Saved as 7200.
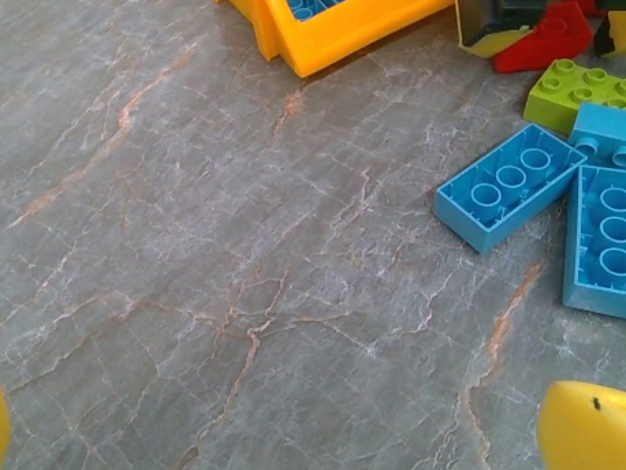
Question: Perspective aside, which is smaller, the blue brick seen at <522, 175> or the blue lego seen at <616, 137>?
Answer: The blue lego

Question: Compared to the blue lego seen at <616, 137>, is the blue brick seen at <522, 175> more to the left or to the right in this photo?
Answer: Left

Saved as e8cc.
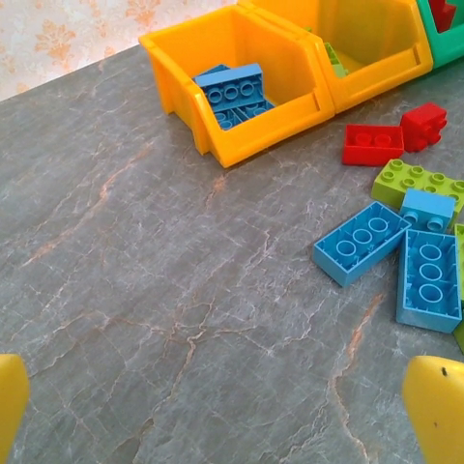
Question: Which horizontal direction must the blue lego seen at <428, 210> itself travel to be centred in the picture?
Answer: Left

